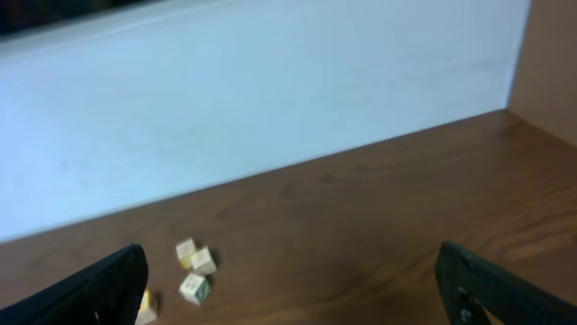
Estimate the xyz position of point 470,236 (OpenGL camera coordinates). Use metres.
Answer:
(0.278, -0.113, -0.438)

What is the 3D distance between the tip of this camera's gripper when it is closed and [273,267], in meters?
0.394

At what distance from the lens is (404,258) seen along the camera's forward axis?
1.415 ft

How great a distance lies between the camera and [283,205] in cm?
57.1

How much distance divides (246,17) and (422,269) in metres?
0.477

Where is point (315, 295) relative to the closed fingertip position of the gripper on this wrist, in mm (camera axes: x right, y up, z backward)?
(43, -156, -319)

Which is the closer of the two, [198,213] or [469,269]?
[469,269]

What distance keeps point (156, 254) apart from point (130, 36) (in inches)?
14.86

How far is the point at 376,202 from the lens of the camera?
1.744ft

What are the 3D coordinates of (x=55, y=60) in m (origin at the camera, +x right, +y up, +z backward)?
(-0.377, 0.166, -0.474)

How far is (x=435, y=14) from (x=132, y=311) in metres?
0.639

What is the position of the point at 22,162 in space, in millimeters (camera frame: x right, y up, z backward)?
(-508, -2, -559)

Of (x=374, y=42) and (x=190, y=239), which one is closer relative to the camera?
(x=190, y=239)

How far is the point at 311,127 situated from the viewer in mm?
624

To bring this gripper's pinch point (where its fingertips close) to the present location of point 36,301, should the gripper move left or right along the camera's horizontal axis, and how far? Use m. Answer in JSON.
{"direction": "left", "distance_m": 0.051}

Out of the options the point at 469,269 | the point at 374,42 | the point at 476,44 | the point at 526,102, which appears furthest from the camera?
the point at 526,102

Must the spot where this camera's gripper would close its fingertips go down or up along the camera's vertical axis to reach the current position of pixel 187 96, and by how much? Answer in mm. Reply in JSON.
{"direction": "up", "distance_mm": 155}

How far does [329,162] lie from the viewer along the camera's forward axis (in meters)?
0.652

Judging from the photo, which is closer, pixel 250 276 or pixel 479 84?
pixel 250 276

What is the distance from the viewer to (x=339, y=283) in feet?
1.377

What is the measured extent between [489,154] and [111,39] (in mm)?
717

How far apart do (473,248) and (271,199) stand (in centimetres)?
34.9

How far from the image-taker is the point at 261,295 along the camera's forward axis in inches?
16.92

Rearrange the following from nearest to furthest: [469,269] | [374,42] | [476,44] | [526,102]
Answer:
[469,269]
[374,42]
[476,44]
[526,102]

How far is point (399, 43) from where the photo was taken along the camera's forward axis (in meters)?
0.557

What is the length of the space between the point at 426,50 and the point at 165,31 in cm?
48.6

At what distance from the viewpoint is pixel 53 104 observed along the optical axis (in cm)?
51.0
